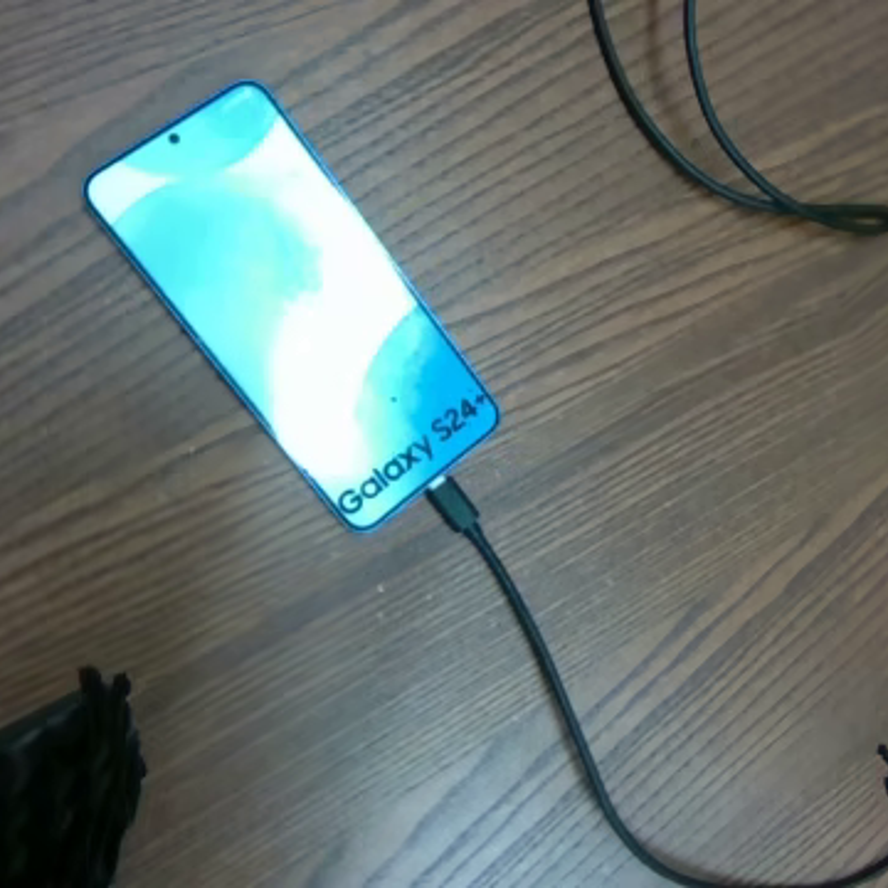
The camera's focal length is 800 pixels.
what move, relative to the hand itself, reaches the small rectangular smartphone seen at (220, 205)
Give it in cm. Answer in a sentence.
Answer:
From the current fingertip position, the small rectangular smartphone seen at (220, 205) is reached by moving 10.7 cm left, 2.4 cm up and 22.0 cm forward.
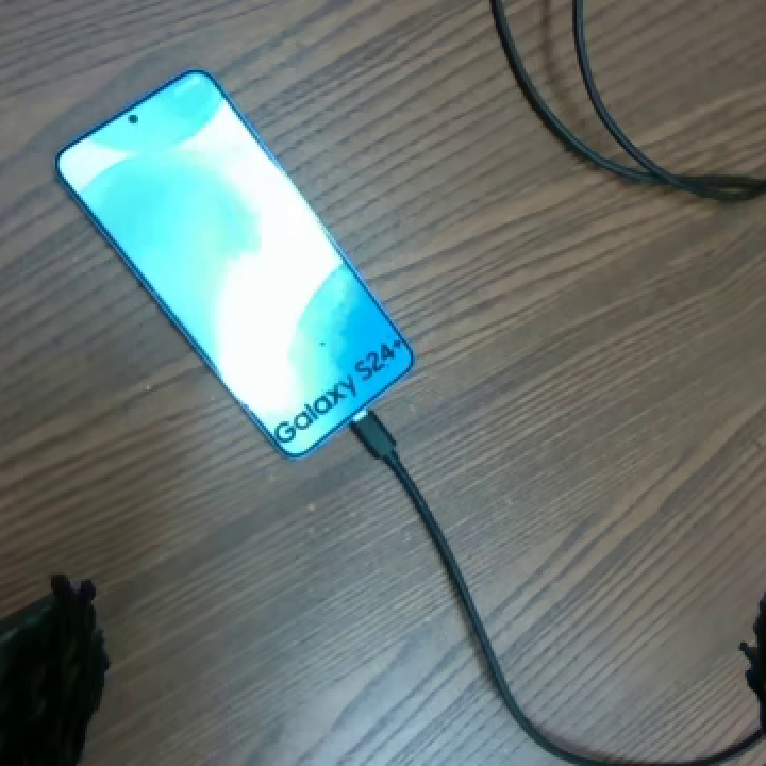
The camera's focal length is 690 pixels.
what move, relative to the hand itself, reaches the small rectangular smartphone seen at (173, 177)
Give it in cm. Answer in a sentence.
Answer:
From the current fingertip position, the small rectangular smartphone seen at (173, 177) is reached by moving 10.7 cm left, 2.4 cm up and 22.0 cm forward.
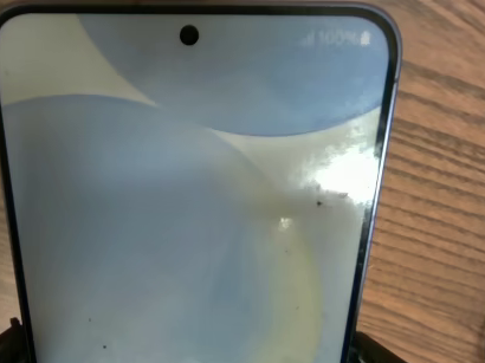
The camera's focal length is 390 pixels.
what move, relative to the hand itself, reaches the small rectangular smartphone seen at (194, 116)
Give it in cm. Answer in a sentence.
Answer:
From the current fingertip position, the small rectangular smartphone seen at (194, 116) is reached by moving 0.1 cm right, 5.7 cm up and 0.1 cm forward.
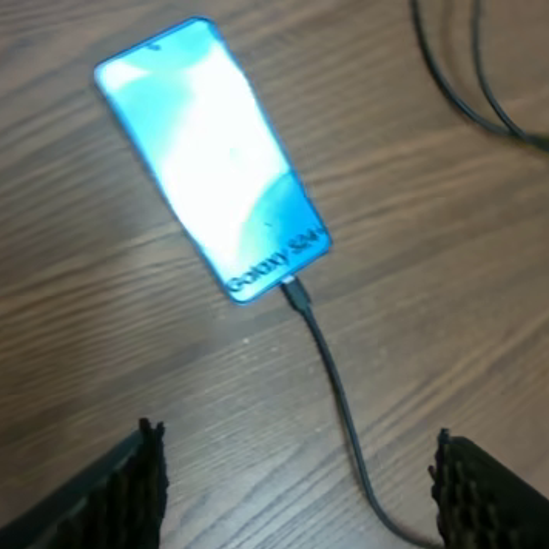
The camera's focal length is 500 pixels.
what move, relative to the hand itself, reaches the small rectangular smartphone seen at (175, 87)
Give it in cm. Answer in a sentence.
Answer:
From the current fingertip position, the small rectangular smartphone seen at (175, 87) is reached by moving 7.3 cm left, 4.5 cm up and 23.1 cm forward.
